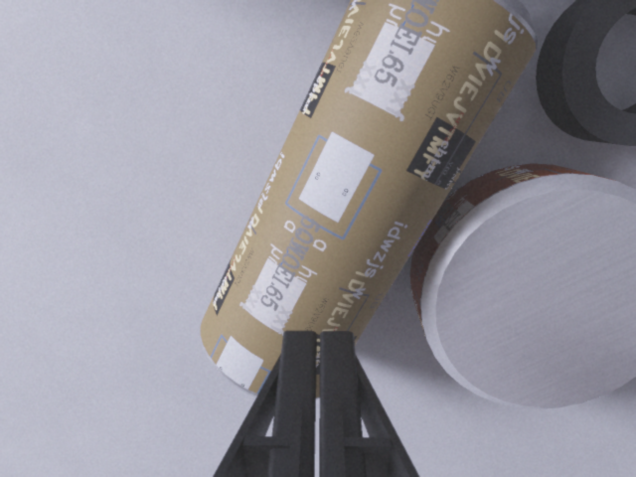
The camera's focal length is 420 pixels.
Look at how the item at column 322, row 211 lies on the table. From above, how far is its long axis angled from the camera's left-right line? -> 63°
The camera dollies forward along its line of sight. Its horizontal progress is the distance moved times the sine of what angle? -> 17°
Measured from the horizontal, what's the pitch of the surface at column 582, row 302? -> 0°
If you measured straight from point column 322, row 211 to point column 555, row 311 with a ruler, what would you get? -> 8 cm
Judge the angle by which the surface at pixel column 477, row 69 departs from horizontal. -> 22°
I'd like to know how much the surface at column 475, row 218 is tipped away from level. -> 45°
